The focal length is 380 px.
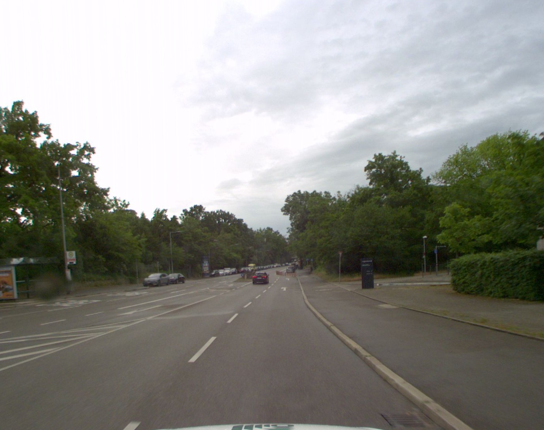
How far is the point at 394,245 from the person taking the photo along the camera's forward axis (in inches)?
1644

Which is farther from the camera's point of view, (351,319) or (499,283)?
(499,283)

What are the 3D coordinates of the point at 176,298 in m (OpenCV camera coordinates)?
(-6.49, 5.55, 25.08)

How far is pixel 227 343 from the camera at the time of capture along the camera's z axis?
853 cm

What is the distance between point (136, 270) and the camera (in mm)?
52523

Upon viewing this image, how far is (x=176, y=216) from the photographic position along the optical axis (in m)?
74.3

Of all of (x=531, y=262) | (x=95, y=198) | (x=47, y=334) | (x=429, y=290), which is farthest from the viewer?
(x=95, y=198)

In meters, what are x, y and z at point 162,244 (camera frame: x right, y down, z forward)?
(-19.08, 5.23, 65.40)

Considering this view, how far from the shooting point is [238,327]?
37.4 ft

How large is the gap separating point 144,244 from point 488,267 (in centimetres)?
5341

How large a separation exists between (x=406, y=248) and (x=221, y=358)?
133 ft

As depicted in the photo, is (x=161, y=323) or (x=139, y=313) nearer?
(x=161, y=323)

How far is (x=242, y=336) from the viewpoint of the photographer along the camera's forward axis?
9630 mm

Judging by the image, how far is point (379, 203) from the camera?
49.4 metres

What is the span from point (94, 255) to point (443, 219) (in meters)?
38.5

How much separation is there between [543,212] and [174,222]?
67862mm

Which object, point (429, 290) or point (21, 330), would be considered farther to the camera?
point (429, 290)

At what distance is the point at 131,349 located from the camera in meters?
7.77

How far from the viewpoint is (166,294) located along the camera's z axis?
2885 cm

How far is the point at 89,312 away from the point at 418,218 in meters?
40.0

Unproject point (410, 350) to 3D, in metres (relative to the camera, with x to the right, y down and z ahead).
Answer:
(2.53, 2.47, 6.84)

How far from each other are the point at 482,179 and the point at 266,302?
1174cm

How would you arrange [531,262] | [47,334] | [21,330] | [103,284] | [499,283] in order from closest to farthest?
[47,334] → [21,330] → [531,262] → [499,283] → [103,284]
